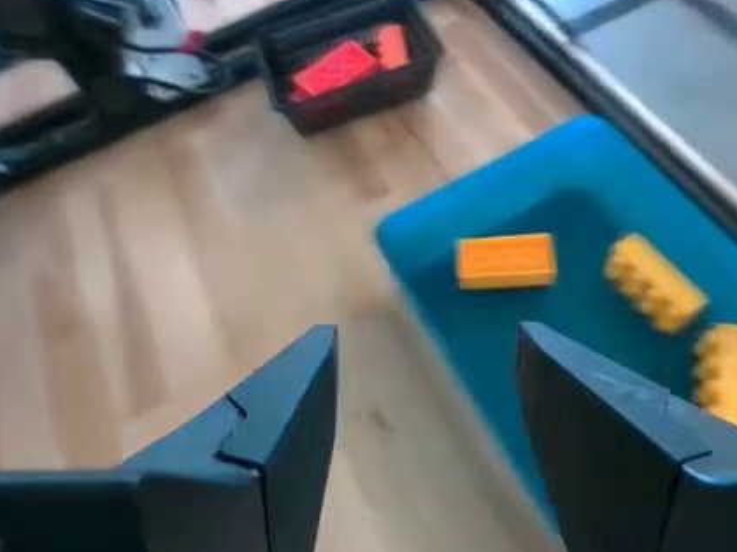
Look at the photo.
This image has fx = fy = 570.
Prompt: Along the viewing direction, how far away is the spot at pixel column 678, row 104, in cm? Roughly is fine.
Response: 152 centimeters.

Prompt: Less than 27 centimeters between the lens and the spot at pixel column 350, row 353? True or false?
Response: False.

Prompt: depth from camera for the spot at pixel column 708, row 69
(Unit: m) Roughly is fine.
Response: 1.56 meters.

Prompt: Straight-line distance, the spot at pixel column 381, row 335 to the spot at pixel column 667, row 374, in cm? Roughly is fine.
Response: 19 centimeters.

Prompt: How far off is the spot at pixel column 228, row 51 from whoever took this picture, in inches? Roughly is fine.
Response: 23 inches.

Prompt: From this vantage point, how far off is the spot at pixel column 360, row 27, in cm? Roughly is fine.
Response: 56 centimeters.

